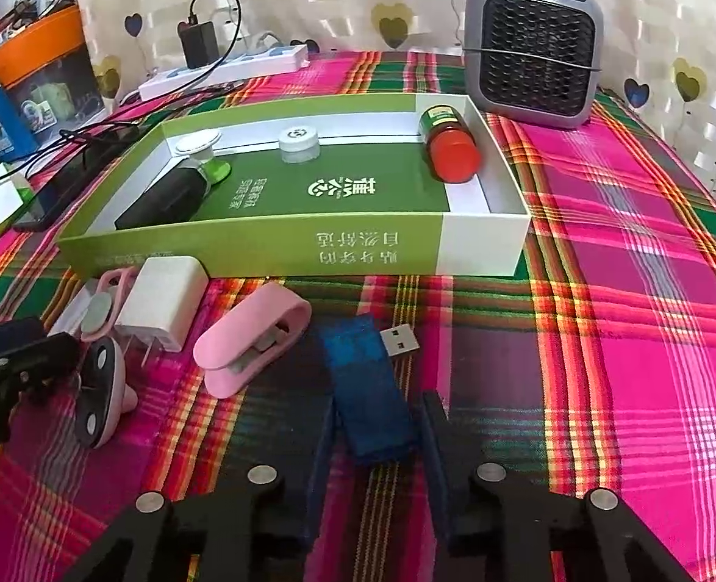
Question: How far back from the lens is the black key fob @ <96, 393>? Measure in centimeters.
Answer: Depth: 11.6 centimeters.

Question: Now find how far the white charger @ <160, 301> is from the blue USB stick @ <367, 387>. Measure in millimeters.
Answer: Best guess: 95 millimeters.

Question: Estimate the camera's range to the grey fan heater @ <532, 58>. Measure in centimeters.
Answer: Its depth is about 23.6 centimeters.

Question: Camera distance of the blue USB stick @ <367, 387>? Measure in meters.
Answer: The camera is 0.120 meters from the blue USB stick @ <367, 387>.

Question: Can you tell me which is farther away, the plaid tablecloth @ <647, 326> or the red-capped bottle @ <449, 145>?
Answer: The red-capped bottle is further.

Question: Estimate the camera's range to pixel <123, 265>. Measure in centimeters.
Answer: Roughly 16.8 centimeters.

